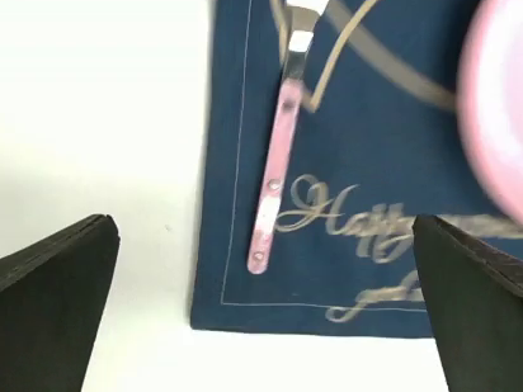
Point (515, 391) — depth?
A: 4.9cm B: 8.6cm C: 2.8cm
B
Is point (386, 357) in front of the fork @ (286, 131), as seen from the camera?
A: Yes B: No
B
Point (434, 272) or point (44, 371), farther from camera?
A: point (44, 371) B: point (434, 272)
B
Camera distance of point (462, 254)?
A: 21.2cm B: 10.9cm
B
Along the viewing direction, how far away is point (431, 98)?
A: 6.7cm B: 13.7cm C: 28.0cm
C
